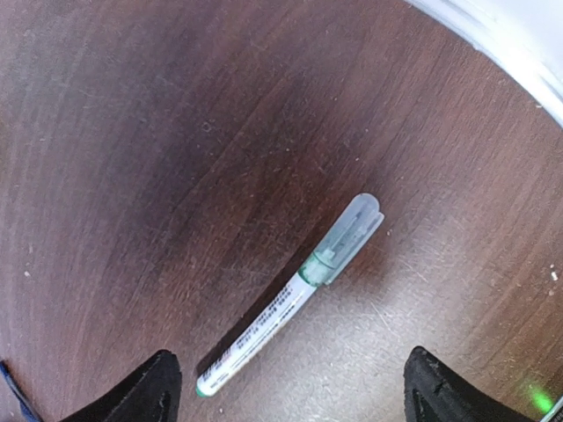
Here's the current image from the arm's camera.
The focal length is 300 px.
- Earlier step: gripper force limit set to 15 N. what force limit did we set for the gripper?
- 15 N
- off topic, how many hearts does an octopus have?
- Three
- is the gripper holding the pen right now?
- No, it's lying on the surface.
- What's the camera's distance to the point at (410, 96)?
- 115 millimeters
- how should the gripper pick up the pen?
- Grip it across the middle of the barrel with light force, and avoid pulling on the cap.
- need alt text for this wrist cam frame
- A capped white pen lies diagonally on a dark wooden surface, with black gripper fingertips at the bottom edge.
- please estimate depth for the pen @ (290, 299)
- 121 millimeters
